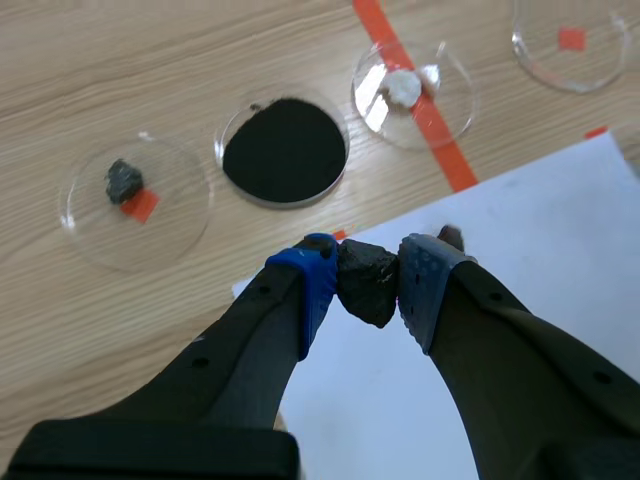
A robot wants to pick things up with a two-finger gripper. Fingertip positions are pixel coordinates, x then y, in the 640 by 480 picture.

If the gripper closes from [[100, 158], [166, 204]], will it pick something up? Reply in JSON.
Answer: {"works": true}

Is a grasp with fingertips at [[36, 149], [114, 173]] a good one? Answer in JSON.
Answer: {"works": false, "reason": "finger_hits_object"}

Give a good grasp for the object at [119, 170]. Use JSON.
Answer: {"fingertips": [[102, 173], [151, 204]]}

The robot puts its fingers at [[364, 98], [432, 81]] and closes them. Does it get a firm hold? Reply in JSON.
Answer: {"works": false, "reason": "blocked"}

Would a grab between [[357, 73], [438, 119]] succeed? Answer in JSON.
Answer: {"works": true}

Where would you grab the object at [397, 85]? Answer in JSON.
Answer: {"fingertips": [[395, 119], [404, 68]]}

